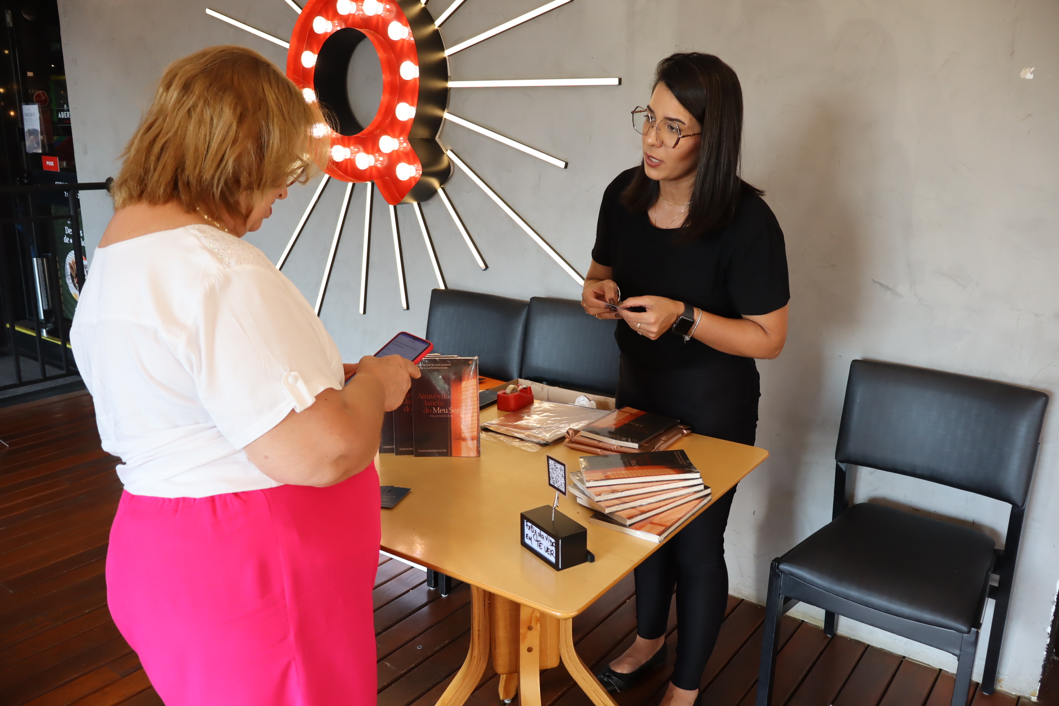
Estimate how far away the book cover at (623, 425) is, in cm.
179.4
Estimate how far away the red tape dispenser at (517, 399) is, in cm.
202.1
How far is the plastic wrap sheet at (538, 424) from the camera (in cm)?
193.3
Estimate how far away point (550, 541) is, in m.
1.299
